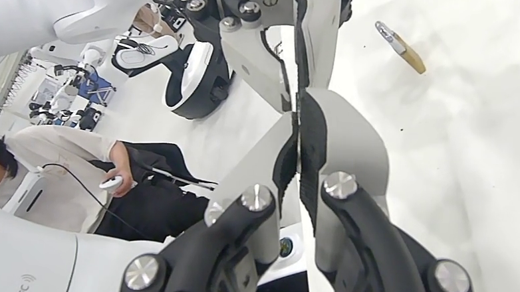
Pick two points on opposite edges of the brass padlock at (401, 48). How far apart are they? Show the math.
Actual size ~ 7.1 cm
Edges: (375, 22), (425, 72)
Size in the image = sqrt((425 - 375)**2 + (72 - 22)**2) = 71 px
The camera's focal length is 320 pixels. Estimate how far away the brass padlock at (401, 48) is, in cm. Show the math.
Depth = focal length * actual size / size in the image = 320 * 7.1 / 71 = 32.0 cm
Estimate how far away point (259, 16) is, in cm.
14.9
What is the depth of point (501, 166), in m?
0.221
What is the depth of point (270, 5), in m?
0.182
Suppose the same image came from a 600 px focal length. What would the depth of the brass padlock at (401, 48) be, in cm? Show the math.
Depth = focal length * actual size / size in the image = 600 * 7.1 / 71 = 60.0 cm
